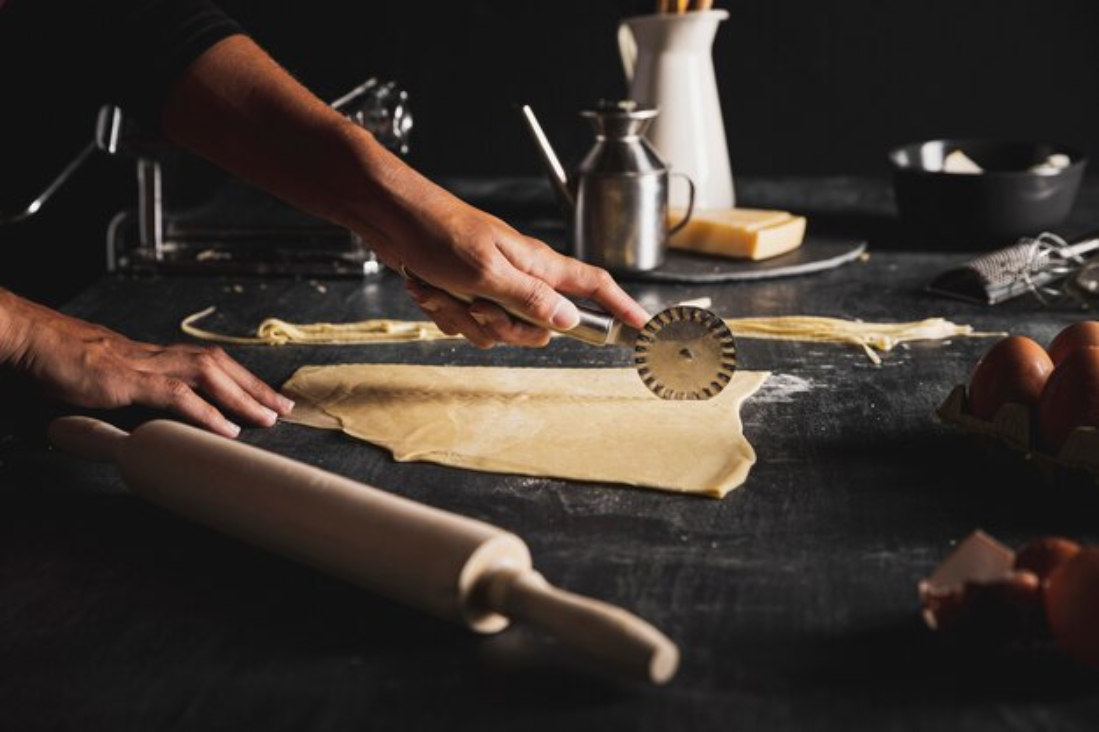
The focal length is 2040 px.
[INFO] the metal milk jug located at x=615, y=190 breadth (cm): 13.9
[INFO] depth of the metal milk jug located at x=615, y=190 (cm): 168.9
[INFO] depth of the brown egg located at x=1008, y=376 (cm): 128.2
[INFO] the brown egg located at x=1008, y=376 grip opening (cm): 4.5
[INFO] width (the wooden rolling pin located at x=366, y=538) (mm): 53
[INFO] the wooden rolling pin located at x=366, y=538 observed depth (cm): 113.9
